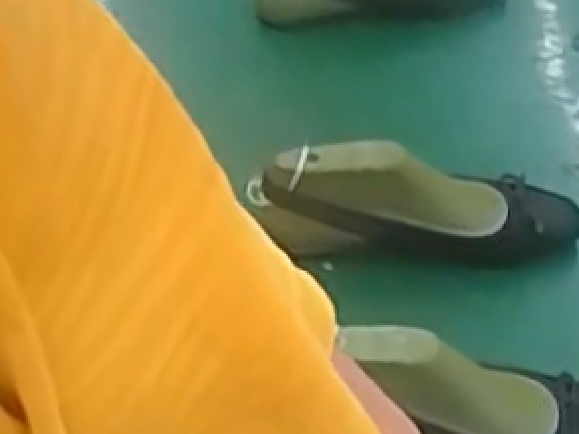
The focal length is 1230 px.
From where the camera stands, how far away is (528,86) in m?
1.244

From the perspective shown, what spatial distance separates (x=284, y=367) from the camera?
324mm

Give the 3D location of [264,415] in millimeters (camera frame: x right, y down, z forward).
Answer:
(-6, 51, 325)

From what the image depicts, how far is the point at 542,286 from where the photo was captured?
98.1cm

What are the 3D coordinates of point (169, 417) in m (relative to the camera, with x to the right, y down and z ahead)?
(-0.029, 0.049, 0.312)

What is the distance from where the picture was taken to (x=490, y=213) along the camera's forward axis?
965 millimetres

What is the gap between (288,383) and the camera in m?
0.325

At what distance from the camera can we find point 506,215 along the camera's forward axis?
3.195 ft

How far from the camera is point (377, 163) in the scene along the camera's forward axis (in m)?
0.947

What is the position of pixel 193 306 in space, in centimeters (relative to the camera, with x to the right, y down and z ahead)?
(-2.3, 2.2, 30.5)

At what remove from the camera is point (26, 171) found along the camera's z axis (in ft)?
0.841

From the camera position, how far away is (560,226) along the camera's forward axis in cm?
101.3
